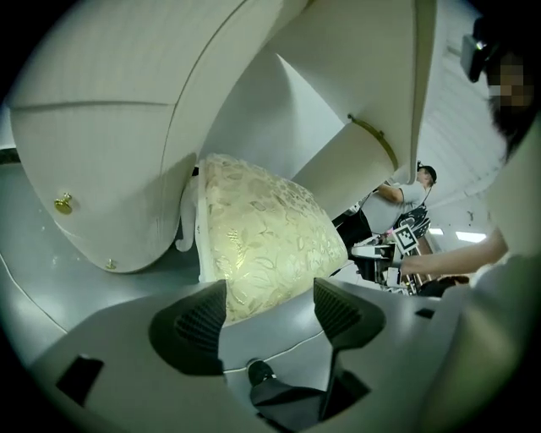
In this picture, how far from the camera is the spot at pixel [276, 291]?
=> 13.0 cm
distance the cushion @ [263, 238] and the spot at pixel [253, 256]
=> 2.8 cm
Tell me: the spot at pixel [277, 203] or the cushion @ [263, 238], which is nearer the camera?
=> the cushion @ [263, 238]
